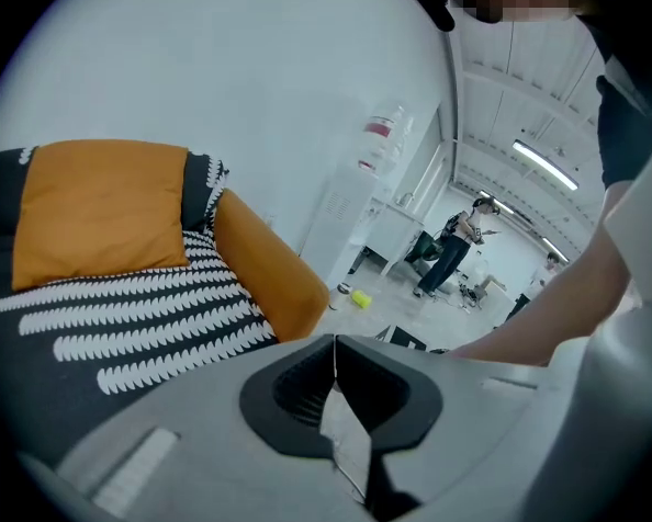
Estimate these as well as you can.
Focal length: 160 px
With pixel (402, 343) set to zero depth, pixel (217, 197) sits at 38.6cm.
The estimated distance from pixel (217, 197) to pixel (227, 116) is 32.9cm.
Checking pixel (412, 358) against pixel (227, 116), the farther from the camera turns out to be pixel (227, 116).
Pixel (378, 242) and pixel (402, 343) sit about 174.7cm from each other.
Looking at pixel (378, 242) and pixel (324, 271), the one further back is pixel (378, 242).
Seen from the camera, pixel (316, 229) lies at a depth of 102.6cm.
